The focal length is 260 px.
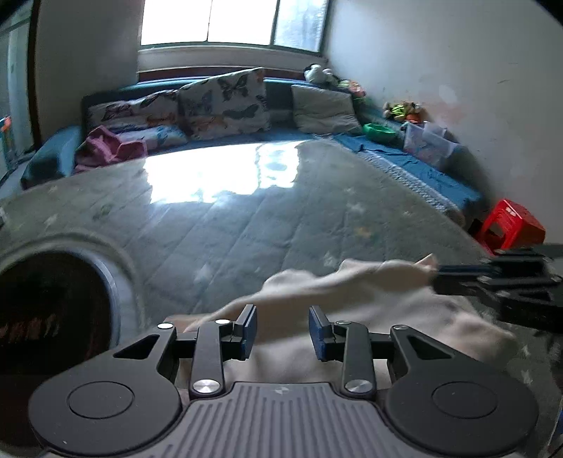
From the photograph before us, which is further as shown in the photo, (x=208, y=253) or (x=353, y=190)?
(x=353, y=190)

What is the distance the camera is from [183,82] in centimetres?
140.5

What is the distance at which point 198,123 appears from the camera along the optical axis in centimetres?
148.3

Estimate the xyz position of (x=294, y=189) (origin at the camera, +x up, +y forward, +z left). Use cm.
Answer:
(8.6, 37.9, -1.7)

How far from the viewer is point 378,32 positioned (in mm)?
1747

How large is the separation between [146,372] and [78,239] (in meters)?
0.271

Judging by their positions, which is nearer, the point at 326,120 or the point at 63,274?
the point at 63,274

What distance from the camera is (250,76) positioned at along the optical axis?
151.2cm

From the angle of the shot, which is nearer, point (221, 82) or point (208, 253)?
point (208, 253)

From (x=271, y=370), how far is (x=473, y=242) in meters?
0.384

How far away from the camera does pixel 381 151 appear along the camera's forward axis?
1649mm

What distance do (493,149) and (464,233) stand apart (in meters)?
1.686

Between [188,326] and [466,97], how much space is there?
2.211 m

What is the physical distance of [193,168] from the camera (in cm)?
39.5

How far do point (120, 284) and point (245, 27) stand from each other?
285.1 centimetres

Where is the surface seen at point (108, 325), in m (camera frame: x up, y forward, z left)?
(-0.064, 0.174, 0.144)

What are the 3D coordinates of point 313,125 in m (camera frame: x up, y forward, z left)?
(0.937, 1.841, -0.235)

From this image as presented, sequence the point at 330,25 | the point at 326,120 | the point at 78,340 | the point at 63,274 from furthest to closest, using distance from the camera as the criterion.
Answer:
the point at 330,25 > the point at 326,120 > the point at 63,274 > the point at 78,340

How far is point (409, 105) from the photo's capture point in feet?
5.759

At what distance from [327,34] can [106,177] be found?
3147 mm

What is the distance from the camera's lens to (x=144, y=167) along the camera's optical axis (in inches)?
15.21

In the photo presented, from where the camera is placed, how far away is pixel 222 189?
0.353 meters

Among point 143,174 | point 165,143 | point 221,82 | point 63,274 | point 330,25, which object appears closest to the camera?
point 63,274
